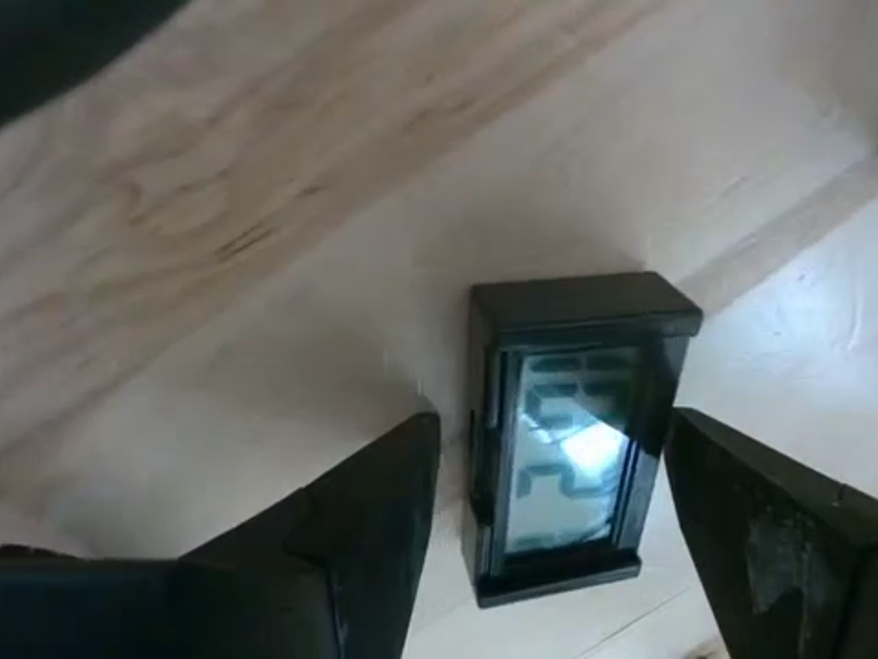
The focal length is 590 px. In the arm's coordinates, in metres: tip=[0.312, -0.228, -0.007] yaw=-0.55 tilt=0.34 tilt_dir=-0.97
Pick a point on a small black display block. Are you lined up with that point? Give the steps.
Small black display block: pixel (569, 436)
Spot straight below the gripper: (558, 439)
Error right in the picture ≈ -0.001 m
Error up in the picture ≈ 0.005 m
Picture right, in the arm's axes = (cos(yaw), sin(yaw)) = (cos(-0.55), sin(-0.55)) = (0.853, -0.523)
Picture up, in the arm's axes = (-sin(yaw), cos(yaw)) = (0.523, 0.853)
Move = error right · picture right + error up · picture up = -0.001 · (0.853, -0.523) + 0.005 · (0.523, 0.853) = (0.002, 0.005) m
Target = tip + move = (0.312, -0.228) + (0.002, 0.005) = (0.314, -0.223) m
Distance to move = √(0.002² + 0.005²) = 0.005 m
Lined up (within 0.02 m)? 0.005 < 0.02, so yes
